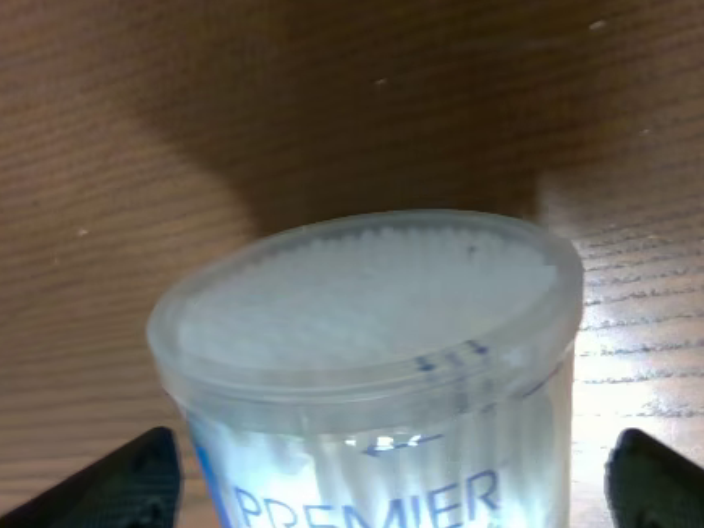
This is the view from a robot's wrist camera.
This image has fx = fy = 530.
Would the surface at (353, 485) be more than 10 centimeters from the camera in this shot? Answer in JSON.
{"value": false}
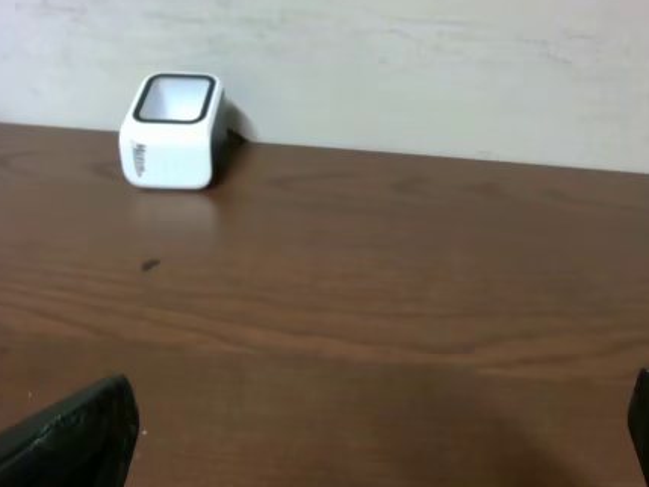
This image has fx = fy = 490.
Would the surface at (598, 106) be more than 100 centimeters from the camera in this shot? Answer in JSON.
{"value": false}
